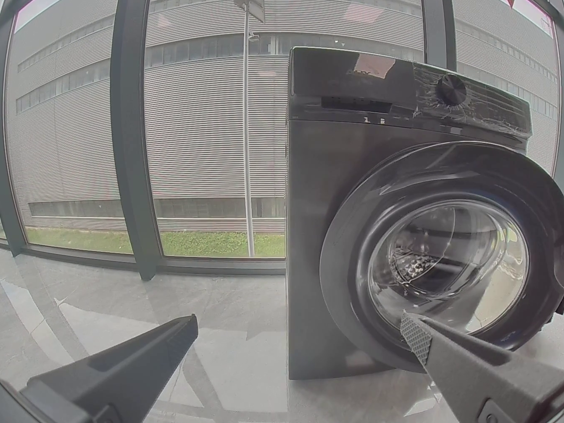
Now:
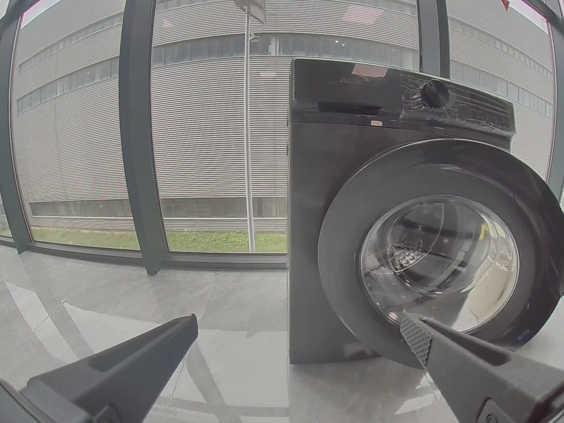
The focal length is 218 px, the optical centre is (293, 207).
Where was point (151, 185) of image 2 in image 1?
[144, 187]
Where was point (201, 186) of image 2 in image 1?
[197, 189]
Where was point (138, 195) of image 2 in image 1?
[130, 197]
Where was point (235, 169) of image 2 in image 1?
[234, 169]
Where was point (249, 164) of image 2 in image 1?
[248, 164]
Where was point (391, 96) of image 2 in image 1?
[404, 92]
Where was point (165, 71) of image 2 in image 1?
[162, 71]
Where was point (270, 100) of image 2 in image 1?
[269, 100]
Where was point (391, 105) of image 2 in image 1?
[403, 101]
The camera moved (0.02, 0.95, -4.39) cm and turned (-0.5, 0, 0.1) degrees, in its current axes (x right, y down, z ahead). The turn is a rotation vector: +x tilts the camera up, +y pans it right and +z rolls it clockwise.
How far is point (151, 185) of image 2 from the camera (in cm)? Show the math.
Same point in image 1: (144, 187)
Lens distortion: too large to triangulate
Depth by eye ≈ 100.7 cm
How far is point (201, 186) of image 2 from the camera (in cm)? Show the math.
Same point in image 1: (197, 189)
Lens distortion: small
Corrected for the turn = (197, 189) rotated by (0.5, 0, -0.1) degrees = (197, 187)
Shift in x = 197 - 201 = -4 px, too small to triangulate
Depth by eye ≈ 106.3 cm
